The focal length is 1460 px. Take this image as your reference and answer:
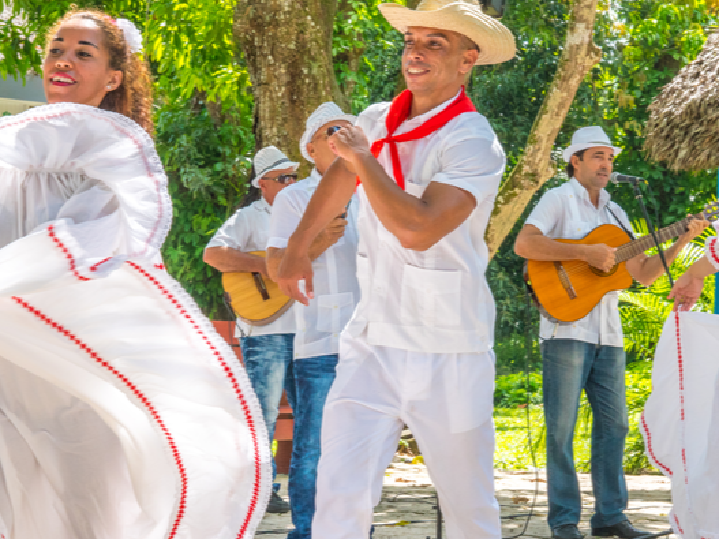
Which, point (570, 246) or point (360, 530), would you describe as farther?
point (570, 246)

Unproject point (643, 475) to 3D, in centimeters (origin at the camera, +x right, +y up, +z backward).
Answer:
(225, -164, -1170)

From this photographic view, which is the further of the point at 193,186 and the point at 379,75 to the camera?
the point at 379,75

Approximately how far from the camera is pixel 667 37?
2004cm

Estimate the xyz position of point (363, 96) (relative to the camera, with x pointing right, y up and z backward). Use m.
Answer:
(0.04, 2.02, -17.14)

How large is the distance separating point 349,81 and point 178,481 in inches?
433

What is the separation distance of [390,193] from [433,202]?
0.53 feet

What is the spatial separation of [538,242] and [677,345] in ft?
7.65

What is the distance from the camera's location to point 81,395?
3.74 meters

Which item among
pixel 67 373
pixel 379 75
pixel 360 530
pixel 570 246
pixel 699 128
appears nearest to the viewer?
pixel 67 373

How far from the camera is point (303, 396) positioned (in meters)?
7.01

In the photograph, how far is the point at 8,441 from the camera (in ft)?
12.4

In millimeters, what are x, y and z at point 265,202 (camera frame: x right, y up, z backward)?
(-539, 382, -8348)

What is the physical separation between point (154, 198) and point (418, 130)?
103 cm

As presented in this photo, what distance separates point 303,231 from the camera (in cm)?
463

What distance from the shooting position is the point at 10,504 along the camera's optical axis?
149 inches

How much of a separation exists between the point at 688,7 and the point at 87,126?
1687 centimetres

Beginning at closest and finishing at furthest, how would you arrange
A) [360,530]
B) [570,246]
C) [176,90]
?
[360,530] → [570,246] → [176,90]

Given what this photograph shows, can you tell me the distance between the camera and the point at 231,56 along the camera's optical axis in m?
12.3

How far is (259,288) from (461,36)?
347cm

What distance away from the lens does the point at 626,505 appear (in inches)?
364

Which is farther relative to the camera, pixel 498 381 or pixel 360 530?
pixel 498 381

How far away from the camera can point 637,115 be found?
830 inches
